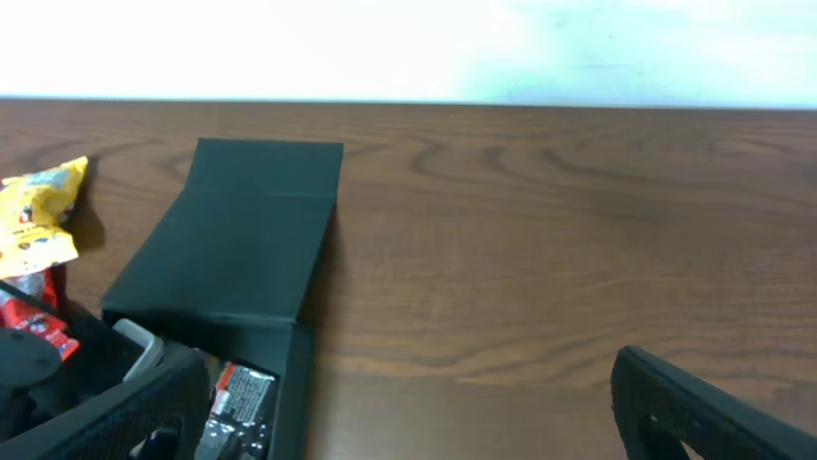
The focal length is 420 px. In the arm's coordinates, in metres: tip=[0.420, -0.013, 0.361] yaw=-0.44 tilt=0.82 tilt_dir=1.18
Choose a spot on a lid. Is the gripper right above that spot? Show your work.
Lid: at (222, 263)
Spot straight below the gripper: (425, 393)
Error right in the image ~ -0.215 m
Error up in the image ~ 0.126 m
Image right, in the arm's axes = (cos(yaw), sin(yaw)) = (cos(-0.44), sin(-0.44)) = (0.905, -0.426)
Image up, in the arm's axes = (-sin(yaw), cos(yaw)) = (0.426, 0.905)
Move = error right * image right + error up * image up = -0.215 * (0.905, -0.426) + 0.126 * (0.426, 0.905) = (-0.141, 0.206) m
Target = tip + move = (0.420, -0.013) + (-0.141, 0.206) = (0.279, 0.193) m
Length of the move = sqrt((-0.141)**2 + 0.206**2) = 0.250 m
Lined up (within 0.02 m)? 0.250 >= 0.02, so no
